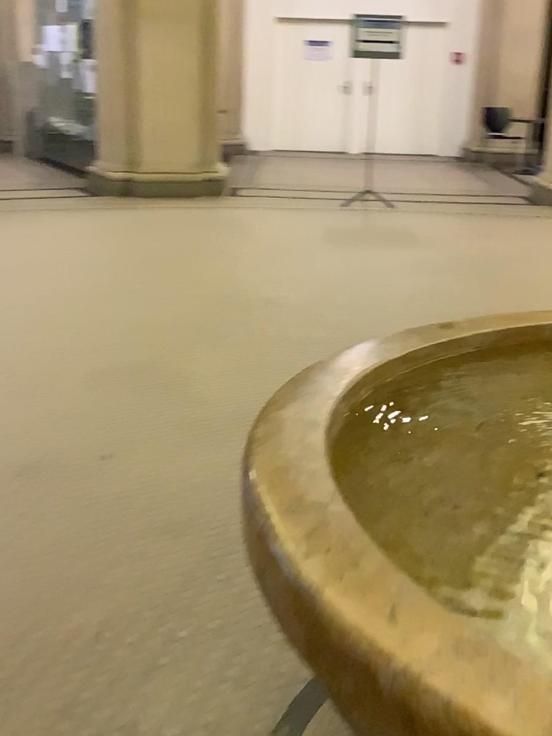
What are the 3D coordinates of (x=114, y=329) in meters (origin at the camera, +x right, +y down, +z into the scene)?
(-0.80, -0.19, 4.79)

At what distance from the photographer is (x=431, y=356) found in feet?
6.85

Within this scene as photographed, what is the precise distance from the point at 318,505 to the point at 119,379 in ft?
9.60

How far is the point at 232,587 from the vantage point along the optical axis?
263cm

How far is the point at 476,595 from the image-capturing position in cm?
139

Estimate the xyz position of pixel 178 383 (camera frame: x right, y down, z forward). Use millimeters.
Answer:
(-417, 67, 4126)

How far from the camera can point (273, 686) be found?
2.25 meters

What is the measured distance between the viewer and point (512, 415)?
78.1 inches

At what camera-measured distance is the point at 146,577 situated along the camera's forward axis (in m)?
2.65

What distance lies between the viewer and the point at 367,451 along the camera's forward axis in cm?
178

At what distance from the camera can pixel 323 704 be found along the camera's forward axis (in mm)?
2143

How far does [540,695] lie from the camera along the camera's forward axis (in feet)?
3.13

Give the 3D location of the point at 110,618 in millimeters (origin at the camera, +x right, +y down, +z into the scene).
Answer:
(-415, 627, 2465)
